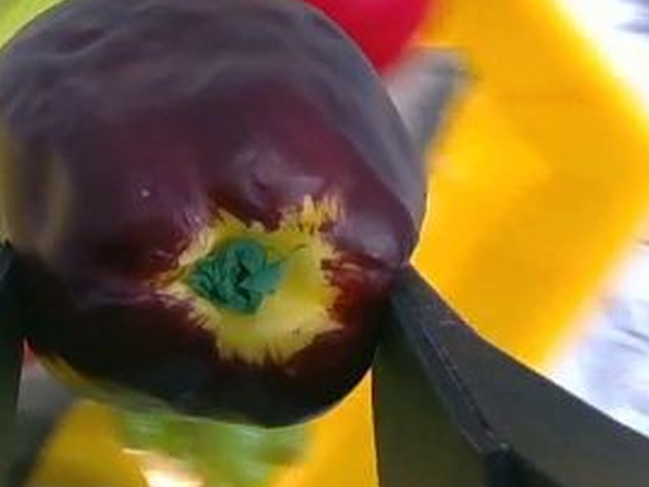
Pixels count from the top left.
pixel (189, 153) depth from viewpoint: 11.8 cm.
pixel (264, 61) depth from viewpoint: 12.6 cm.
pixel (355, 10) depth from viewpoint: 26.9 cm.
pixel (358, 300) depth from viewpoint: 12.7 cm.
pixel (623, 63) depth from viewpoint: 41.3 cm.
pixel (165, 206) depth from viewpoint: 11.6 cm.
pixel (273, 251) distance from viewpoint: 12.1 cm.
